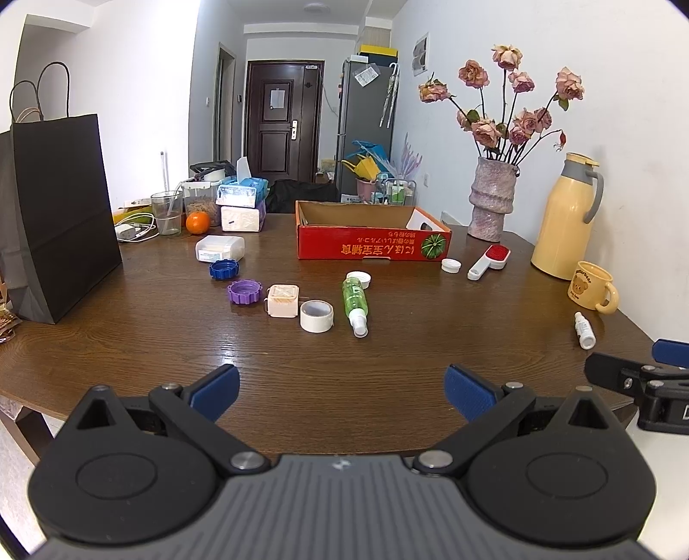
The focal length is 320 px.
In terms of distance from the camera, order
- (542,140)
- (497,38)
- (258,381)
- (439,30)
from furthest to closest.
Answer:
(439,30)
(497,38)
(542,140)
(258,381)

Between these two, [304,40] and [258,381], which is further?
[304,40]

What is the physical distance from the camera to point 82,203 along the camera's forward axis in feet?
1.411

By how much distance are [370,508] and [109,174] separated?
3.638m

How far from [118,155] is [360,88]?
2557 mm

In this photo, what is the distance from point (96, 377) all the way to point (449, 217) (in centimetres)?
183.4

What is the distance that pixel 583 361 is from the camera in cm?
39.5

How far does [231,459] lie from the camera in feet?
0.192

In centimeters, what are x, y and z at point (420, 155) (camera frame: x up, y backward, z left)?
(100.3, -226.6, -59.1)

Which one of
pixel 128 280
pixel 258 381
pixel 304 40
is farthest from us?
pixel 304 40

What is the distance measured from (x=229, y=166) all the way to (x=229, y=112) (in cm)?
377.3

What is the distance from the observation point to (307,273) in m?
0.592

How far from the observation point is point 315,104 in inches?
171.80

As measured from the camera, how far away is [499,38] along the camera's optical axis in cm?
102.7

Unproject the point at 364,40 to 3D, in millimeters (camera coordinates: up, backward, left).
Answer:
(3034, -3110, -265)

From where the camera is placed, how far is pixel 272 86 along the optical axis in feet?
13.641

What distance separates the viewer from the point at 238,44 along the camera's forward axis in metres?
3.402

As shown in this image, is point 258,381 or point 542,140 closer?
point 258,381

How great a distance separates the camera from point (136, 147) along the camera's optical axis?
243.8cm

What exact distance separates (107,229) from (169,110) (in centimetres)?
262.7

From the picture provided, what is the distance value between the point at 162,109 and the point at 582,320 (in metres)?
3.295

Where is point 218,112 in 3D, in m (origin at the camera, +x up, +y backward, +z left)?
(2.175, -3.364, 1.550)

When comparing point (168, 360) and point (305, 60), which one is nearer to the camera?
point (168, 360)
